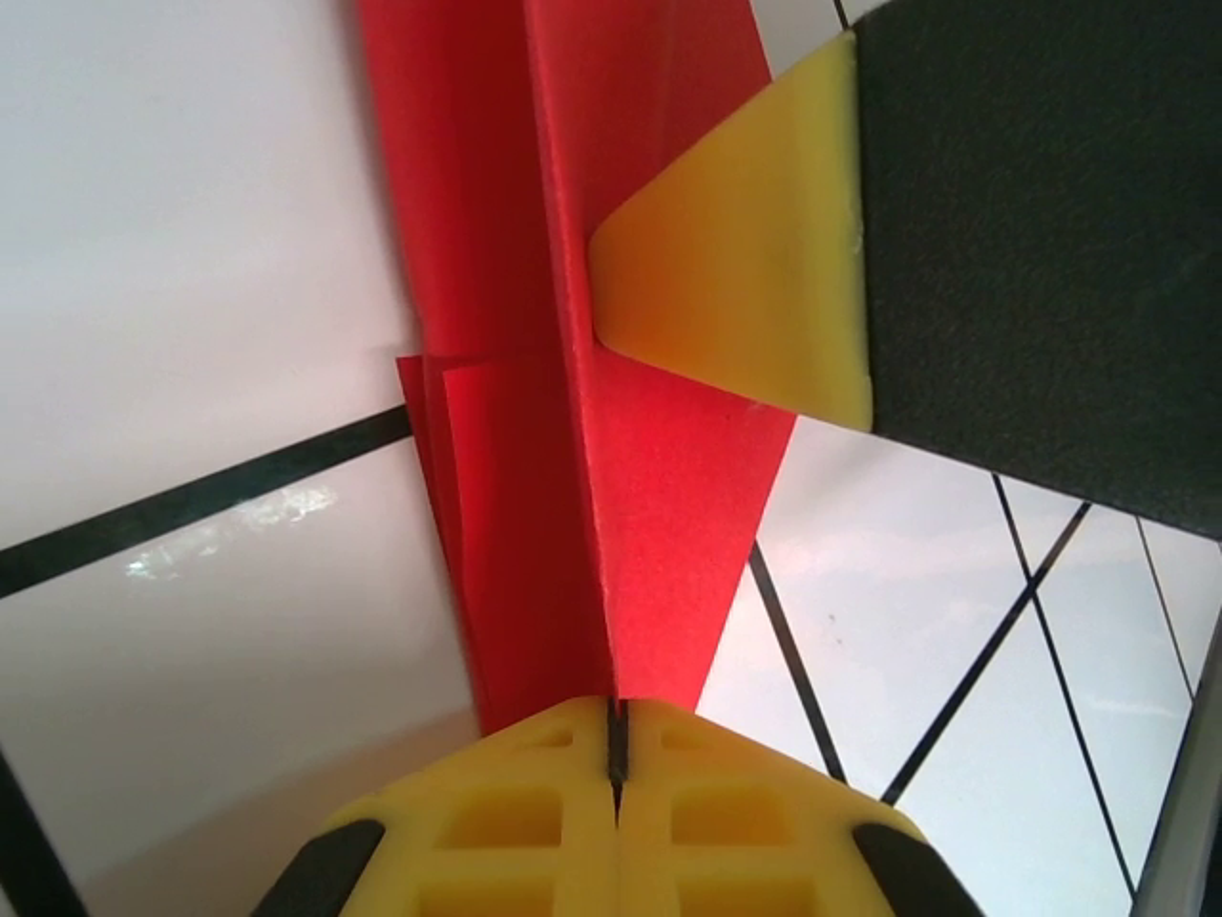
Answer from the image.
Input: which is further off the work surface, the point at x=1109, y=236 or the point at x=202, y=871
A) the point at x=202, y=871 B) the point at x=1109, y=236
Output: B
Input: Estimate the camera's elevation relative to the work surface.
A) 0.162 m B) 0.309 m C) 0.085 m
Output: C
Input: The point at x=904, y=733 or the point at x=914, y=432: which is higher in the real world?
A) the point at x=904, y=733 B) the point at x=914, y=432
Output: B
